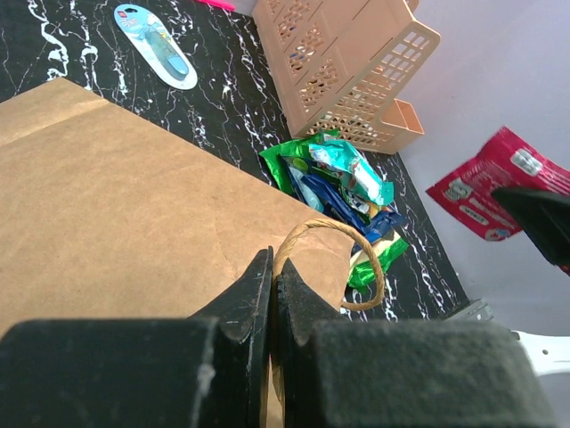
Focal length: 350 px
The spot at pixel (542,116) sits 66.4 cm from the camera.
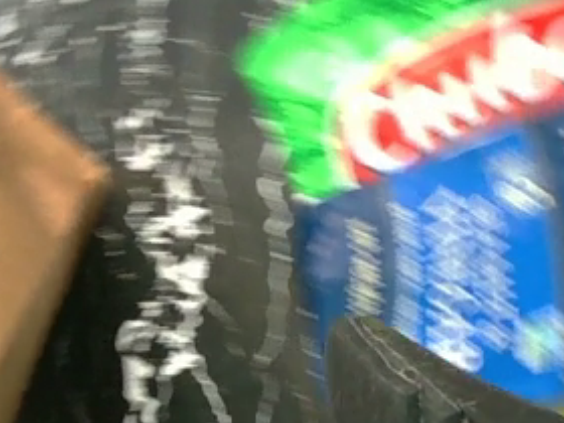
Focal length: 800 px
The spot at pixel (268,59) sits 41.7 cm from the camera.
